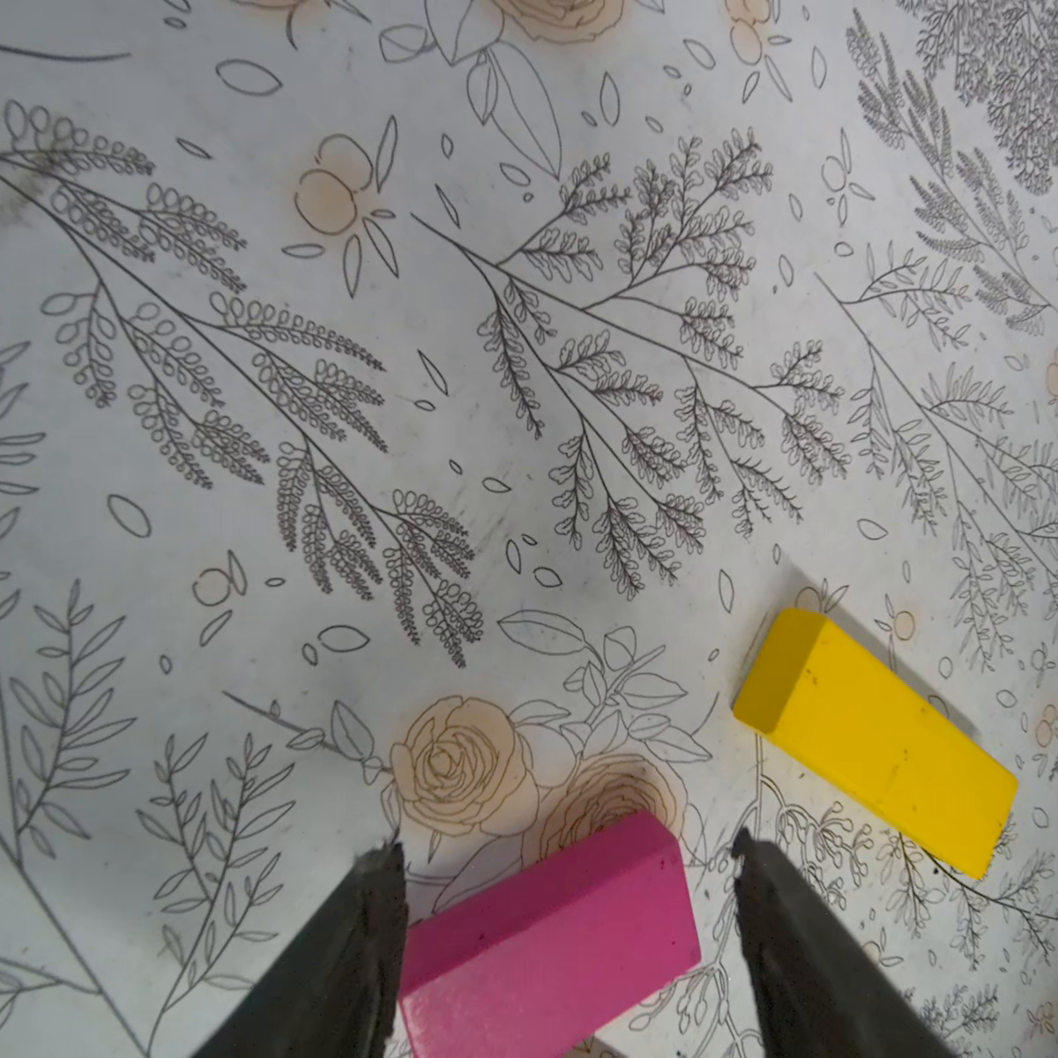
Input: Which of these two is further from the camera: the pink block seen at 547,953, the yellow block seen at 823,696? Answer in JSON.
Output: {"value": "yellow block"}
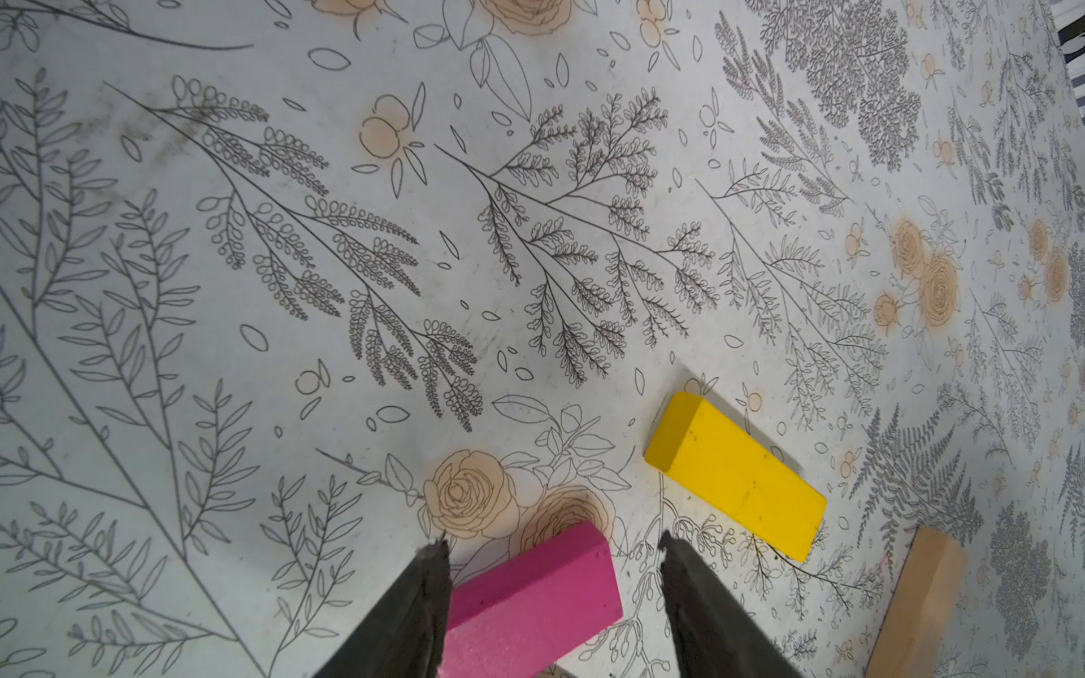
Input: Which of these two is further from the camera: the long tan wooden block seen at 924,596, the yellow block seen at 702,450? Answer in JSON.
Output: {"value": "long tan wooden block"}
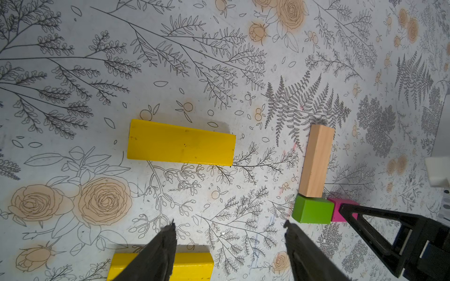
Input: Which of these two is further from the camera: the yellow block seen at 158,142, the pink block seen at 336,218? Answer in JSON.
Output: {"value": "pink block"}
